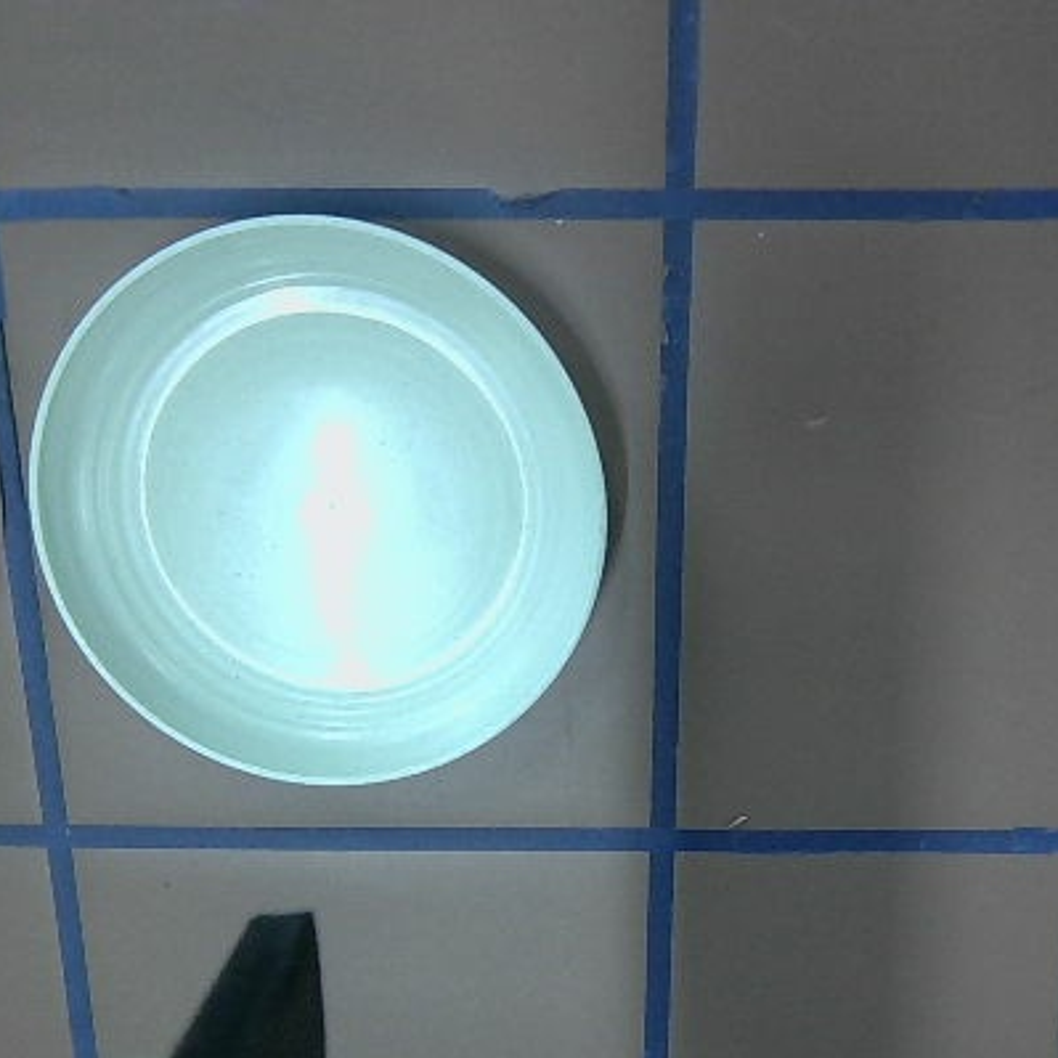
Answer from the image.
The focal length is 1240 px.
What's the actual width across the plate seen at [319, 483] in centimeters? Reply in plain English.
The estimated width of the plate seen at [319, 483] is 19.6 cm.

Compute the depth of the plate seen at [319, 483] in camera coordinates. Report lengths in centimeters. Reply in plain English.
From the viewpoint of this photo, the plate seen at [319, 483] is 44.3 cm away.

